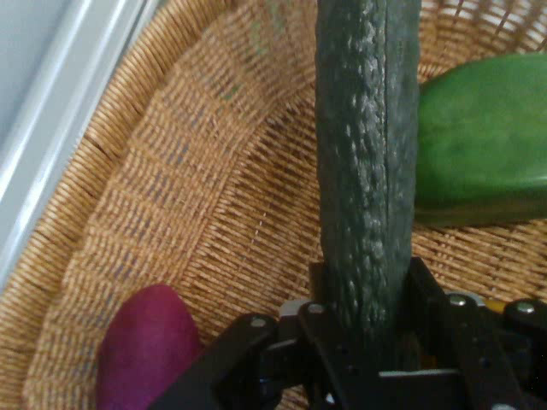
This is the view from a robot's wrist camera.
### depth of the point at [264, 219]
(Unit: centimeters)
27.6 centimetres.

### What's the depth to the point at [117, 102] (centimeters)?
Its depth is about 23.7 centimetres.

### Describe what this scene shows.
A gripper is holding a long, dark green cucumber upright over a basket. A smooth, bright green item lies on the right, and a rounded item sits at the lower left.

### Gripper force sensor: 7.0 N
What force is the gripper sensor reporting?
It reads 7.0 N.

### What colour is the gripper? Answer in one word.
Black

### How far away from the viewer does the cucumber at [483, 141] sit (centimeters)?
Depth: 20.4 centimetres.

### If I'm looking through this camera, how far away is the point at [532, 108] (centimeters)?
Roughly 20.2 centimetres.

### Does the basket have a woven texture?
Yes, it is woven.

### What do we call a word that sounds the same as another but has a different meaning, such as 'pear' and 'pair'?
Such a word is called a homophone.

